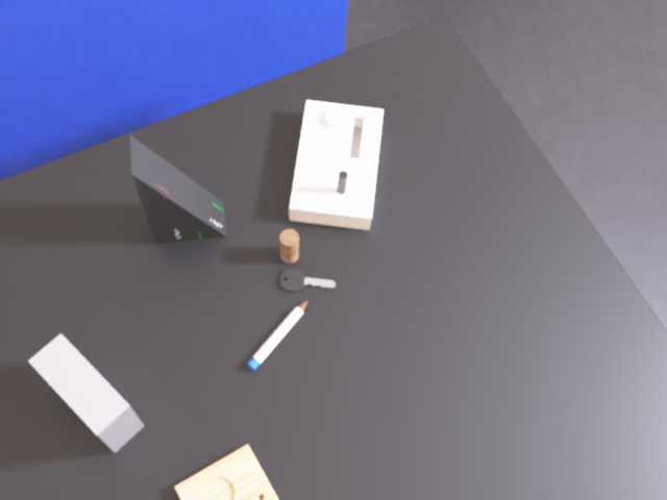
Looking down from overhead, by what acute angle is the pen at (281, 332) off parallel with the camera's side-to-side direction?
~52 degrees.

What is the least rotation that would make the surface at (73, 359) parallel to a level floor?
~0 degrees.

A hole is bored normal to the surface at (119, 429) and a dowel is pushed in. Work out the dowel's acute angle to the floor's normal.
~90 degrees.

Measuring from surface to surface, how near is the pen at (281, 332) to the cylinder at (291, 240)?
~4.7 centimeters.

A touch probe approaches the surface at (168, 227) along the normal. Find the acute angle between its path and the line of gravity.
~90 degrees.

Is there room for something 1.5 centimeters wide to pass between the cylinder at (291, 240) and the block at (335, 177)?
Yes.

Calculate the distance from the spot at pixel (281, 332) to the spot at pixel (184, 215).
~15.2 centimeters.

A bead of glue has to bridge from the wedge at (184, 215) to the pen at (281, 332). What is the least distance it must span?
~11.0 centimeters.

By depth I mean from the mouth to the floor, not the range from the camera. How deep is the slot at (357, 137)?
~1.9 centimeters.

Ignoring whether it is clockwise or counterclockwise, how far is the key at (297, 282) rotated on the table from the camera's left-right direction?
~6 degrees.

